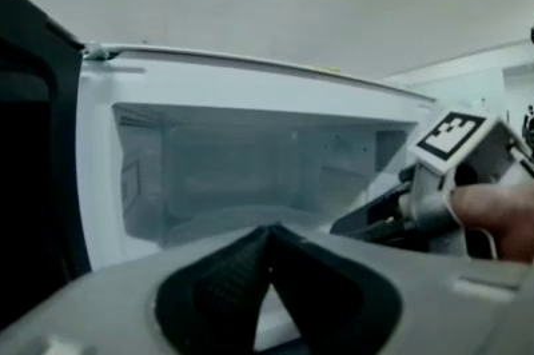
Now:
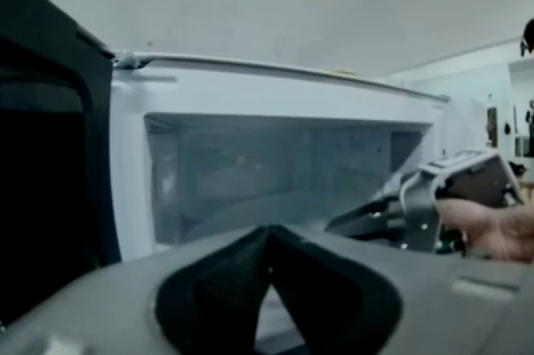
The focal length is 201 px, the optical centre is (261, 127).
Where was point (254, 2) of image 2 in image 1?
[249, 2]
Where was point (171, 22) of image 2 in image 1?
[166, 20]
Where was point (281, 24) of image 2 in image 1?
[275, 25]
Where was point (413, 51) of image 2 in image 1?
[406, 55]
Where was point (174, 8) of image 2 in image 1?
[169, 7]
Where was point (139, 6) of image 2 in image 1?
[134, 3]
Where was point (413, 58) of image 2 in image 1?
[406, 61]
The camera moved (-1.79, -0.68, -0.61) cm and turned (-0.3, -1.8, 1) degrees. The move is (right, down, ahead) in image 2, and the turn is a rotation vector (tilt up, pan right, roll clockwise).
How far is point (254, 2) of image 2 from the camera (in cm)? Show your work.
In image 1: (249, 2)
Lens distortion: too large to triangulate
Estimated depth ≈ 344.9 cm
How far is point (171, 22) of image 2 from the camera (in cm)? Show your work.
In image 1: (166, 20)
Lens distortion: too large to triangulate
Estimated depth ≈ 369.3 cm
